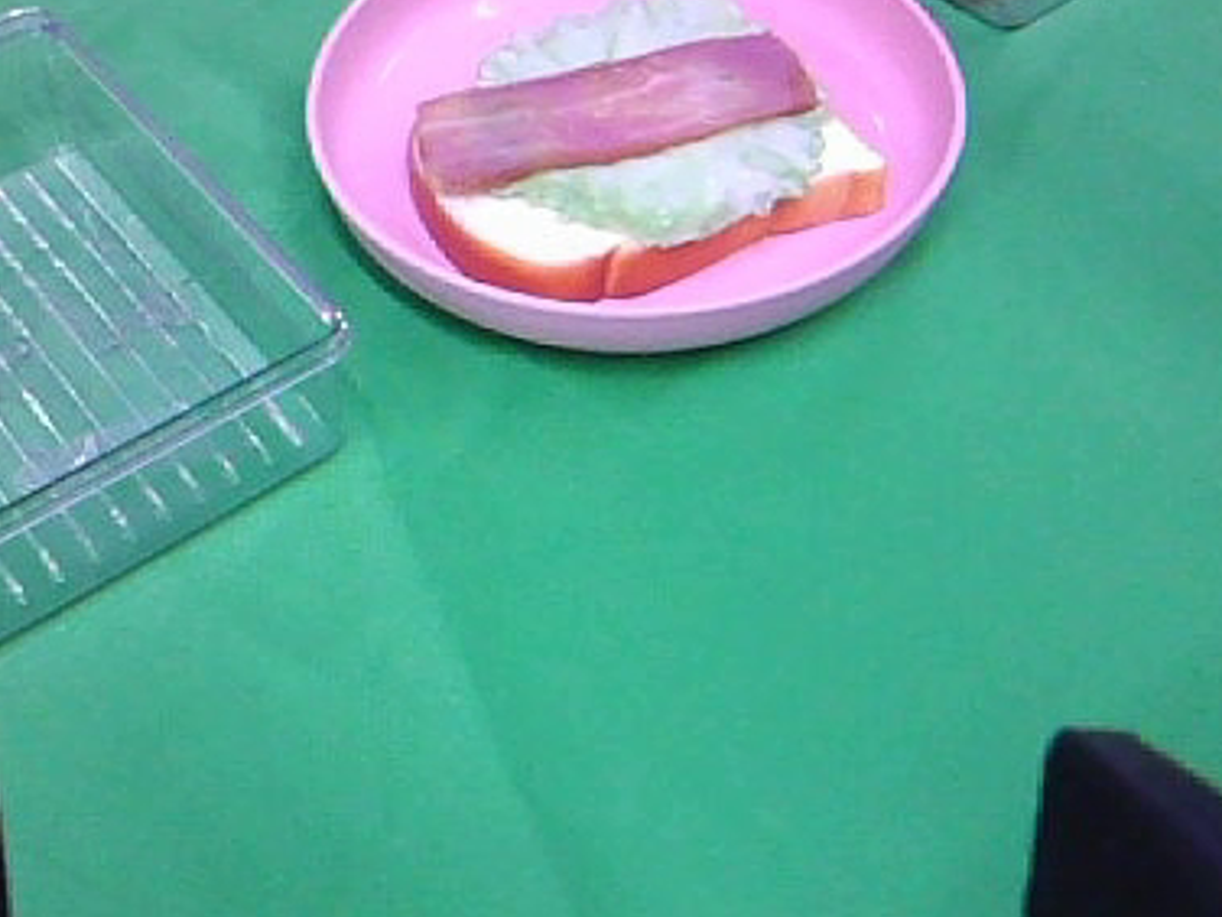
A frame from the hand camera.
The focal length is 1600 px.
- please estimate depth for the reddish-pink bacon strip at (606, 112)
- 51.1 centimeters
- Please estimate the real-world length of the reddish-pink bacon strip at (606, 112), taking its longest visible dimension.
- 12.7 centimeters
